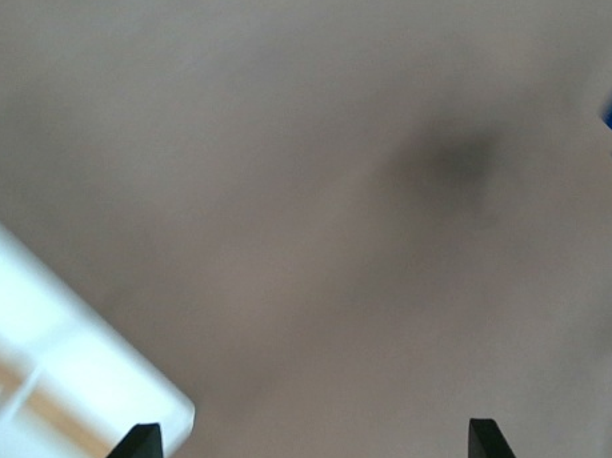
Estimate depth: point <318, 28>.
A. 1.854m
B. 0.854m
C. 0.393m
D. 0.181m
C
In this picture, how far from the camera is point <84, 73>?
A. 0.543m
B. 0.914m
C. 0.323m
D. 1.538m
C
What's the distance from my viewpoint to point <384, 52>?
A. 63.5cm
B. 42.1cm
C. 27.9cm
B
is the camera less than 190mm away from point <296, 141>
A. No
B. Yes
A
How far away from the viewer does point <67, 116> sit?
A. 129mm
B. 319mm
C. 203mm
B
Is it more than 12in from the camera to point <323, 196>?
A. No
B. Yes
B
